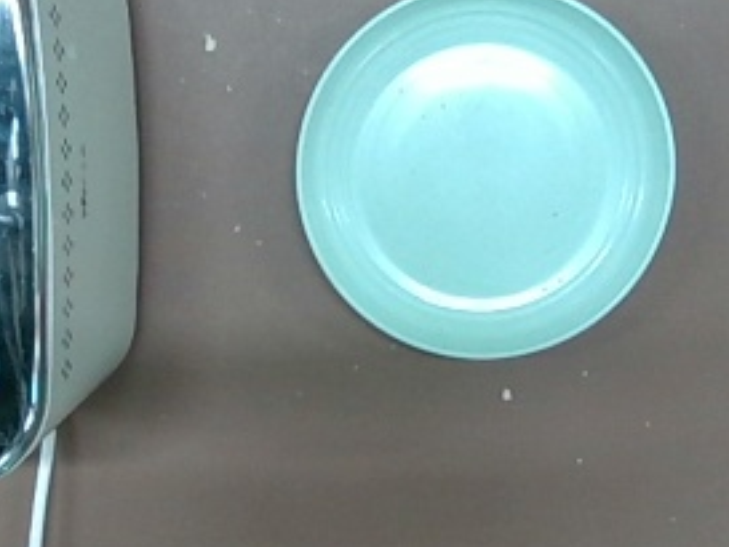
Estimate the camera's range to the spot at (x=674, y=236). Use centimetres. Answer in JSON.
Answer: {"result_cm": 57.5}
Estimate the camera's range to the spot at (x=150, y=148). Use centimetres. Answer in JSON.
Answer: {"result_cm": 56.8}
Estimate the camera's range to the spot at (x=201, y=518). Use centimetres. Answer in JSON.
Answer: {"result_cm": 60.1}
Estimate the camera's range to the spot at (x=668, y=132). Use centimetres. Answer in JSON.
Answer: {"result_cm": 53.9}
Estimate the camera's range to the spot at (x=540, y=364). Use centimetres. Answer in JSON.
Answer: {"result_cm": 58.6}
